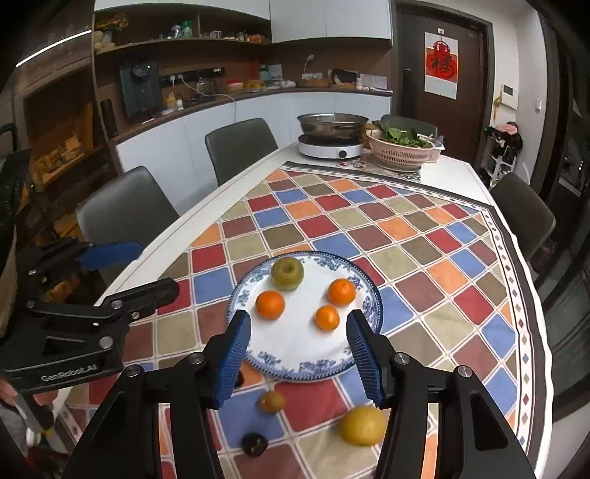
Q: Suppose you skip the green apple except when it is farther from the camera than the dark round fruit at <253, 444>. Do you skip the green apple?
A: no
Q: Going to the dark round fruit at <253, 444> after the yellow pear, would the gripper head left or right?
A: left
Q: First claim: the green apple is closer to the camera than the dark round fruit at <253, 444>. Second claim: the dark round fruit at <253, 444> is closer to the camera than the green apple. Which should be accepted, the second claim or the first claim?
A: the second claim
